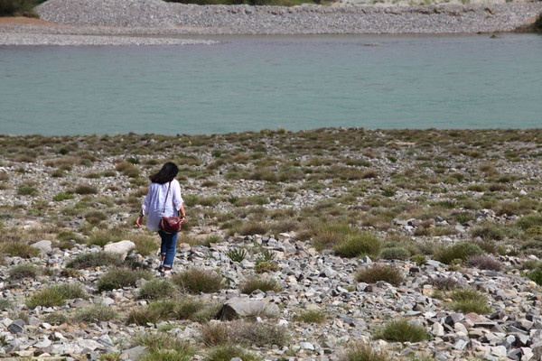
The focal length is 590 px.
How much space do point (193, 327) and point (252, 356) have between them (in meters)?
1.43

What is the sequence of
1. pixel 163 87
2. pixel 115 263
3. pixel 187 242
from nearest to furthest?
pixel 115 263 → pixel 187 242 → pixel 163 87

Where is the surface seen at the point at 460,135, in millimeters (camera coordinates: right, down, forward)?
(10562, -2496, 33062)

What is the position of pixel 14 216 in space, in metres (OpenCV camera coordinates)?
(-6.58, 0.92, 15.23)

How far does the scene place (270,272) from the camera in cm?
990

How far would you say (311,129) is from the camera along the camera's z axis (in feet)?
120

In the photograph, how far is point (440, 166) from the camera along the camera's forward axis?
24.6 meters

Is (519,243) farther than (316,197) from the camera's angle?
No

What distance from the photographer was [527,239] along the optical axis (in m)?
12.3

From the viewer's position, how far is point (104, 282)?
8875 mm

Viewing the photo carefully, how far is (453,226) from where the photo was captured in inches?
545

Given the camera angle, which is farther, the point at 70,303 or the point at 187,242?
the point at 187,242

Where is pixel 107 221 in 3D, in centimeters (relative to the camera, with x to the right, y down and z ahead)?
(-422, 106, 1534)

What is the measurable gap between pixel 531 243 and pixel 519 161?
14778 millimetres

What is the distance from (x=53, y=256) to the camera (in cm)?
1097

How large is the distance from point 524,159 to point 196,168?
14.1m

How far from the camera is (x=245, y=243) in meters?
12.6

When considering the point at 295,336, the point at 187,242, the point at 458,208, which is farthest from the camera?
the point at 458,208

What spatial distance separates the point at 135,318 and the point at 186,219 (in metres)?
8.20

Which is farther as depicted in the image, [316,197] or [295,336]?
[316,197]

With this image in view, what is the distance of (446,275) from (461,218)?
5537 mm

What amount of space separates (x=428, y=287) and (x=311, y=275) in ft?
6.15

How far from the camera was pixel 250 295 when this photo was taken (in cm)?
849
